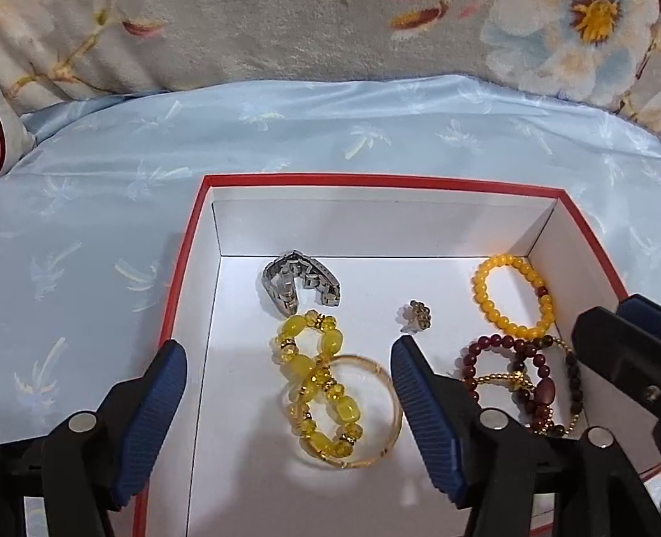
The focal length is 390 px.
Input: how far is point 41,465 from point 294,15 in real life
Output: It's about 0.367 meters.
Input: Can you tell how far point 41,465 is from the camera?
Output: 0.059 meters or so.
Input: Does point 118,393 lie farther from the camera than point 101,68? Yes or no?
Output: no
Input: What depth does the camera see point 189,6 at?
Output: Roughly 0.279 meters.
